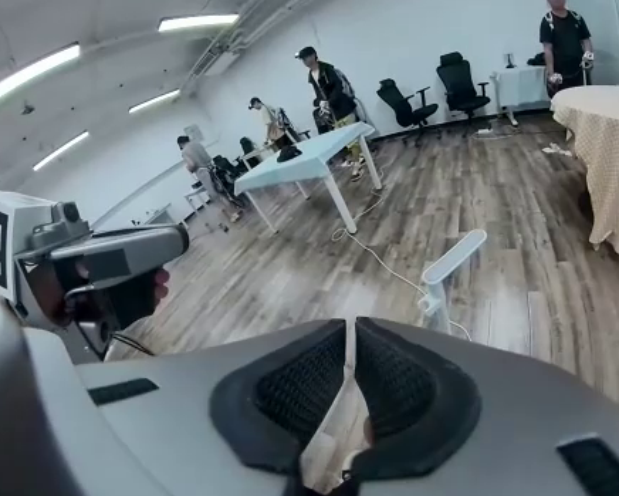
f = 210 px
Looking through the camera, the point at <273, 222> is about 9.6 feet away.
The distance from the camera to the point at <260, 49> is 11.5 feet.
The point at <260, 49> and the point at <334, 152> are 14.0 feet apart.
The 3D distance between the point at <392, 239> and the point at <273, 222> comes to 5.9 feet.
The z-distance from the camera to the point at <307, 85> is 12.0 feet.
